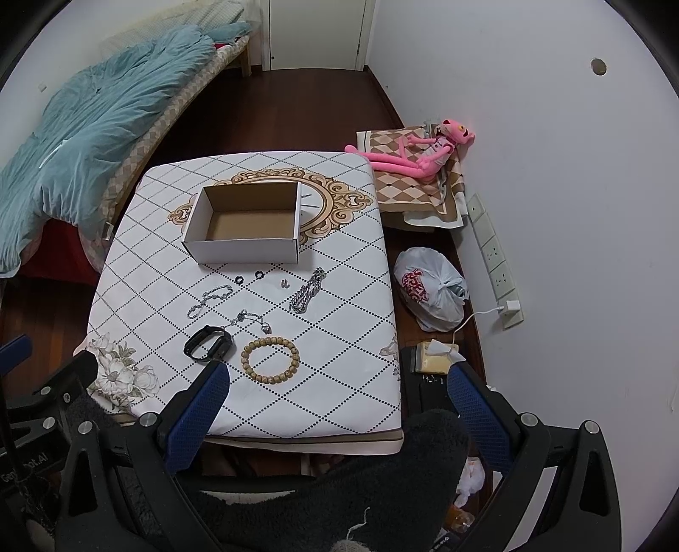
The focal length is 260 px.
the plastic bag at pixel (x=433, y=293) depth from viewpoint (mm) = 730
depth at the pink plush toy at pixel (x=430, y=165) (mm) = 767
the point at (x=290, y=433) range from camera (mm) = 316
